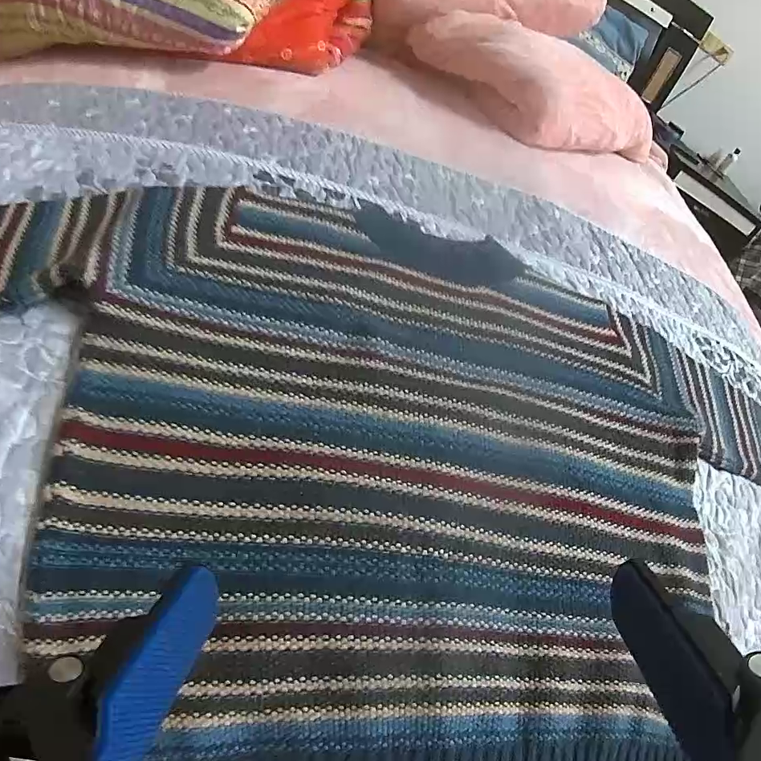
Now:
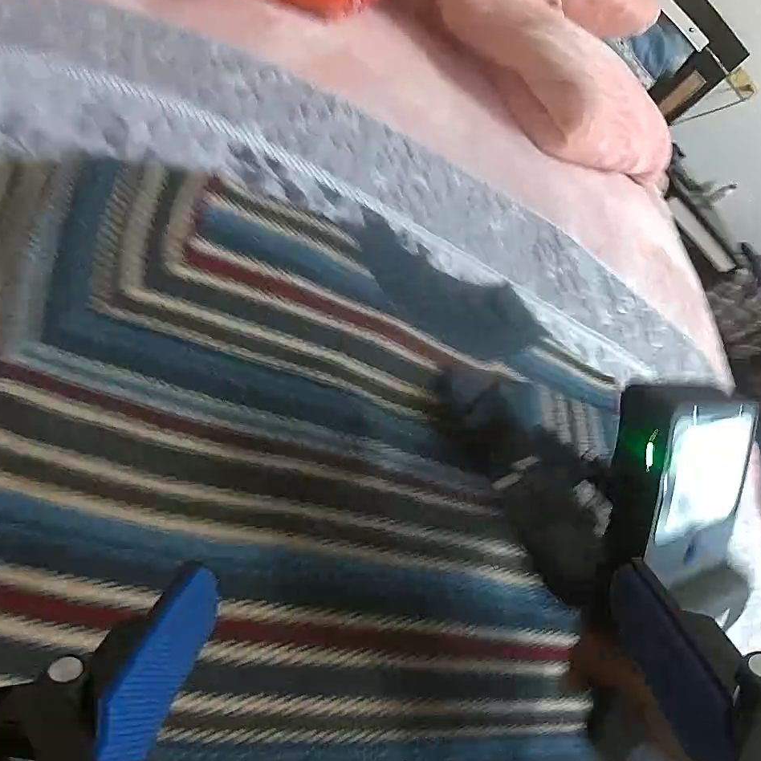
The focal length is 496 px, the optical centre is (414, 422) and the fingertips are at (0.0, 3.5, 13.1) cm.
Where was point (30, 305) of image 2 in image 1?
[120, 265]
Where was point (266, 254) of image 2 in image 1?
[286, 232]
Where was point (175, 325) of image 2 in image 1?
[225, 275]
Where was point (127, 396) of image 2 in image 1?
[197, 315]
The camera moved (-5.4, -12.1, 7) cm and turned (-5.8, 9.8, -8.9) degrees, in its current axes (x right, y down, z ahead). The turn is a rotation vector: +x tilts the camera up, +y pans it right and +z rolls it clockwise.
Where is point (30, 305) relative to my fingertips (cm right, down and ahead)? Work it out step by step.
In image 1: (120, 265)
Lens distortion: too large to triangulate
Depth ≈ 18.7 cm
Right of the camera ≈ -19.2 cm
Down from the camera ≈ -5.8 cm
Offset = (right, down, depth) − fingertips = (-19.2, -5.8, 18.7) − (0.0, 3.5, 13.1) = (-19.2, -9.3, 5.6) cm
Between the fingers? no
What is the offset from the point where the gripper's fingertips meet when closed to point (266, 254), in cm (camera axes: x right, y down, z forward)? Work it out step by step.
In image 1: (286, 232)
Lens distortion: too large to triangulate
Depth ≈ 28.6 cm
Right of the camera ≈ -9.2 cm
Down from the camera ≈ -10.4 cm
Offset = (right, down, depth) − fingertips = (-9.2, -10.4, 28.6) − (0.0, 3.5, 13.1) = (-9.2, -13.9, 15.5) cm
Between the fingers? no
